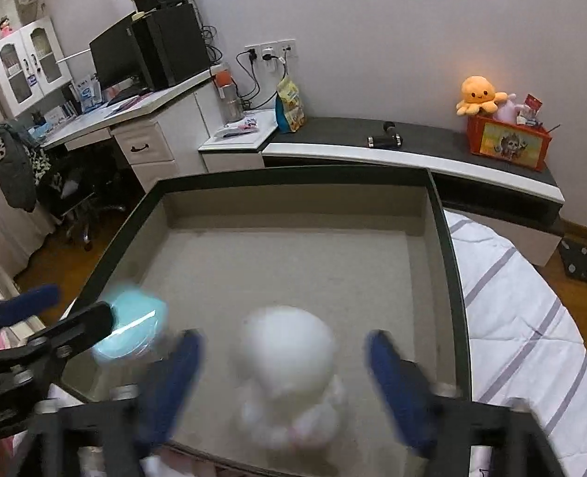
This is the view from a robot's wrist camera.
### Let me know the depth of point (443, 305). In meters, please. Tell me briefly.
The distance from the camera to point (443, 305) is 0.168m.

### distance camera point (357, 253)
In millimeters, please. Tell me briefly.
From where the picture was taken, point (357, 253) is about 244mm away.

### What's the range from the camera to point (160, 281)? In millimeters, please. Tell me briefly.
In camera coordinates, point (160, 281) has a depth of 258mm.

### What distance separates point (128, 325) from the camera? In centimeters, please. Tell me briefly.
Point (128, 325) is at a depth of 17.8cm.

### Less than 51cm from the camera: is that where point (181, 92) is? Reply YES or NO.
NO

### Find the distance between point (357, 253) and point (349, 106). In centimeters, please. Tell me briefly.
As the crow flies, point (357, 253) to point (349, 106) is 113.2cm.

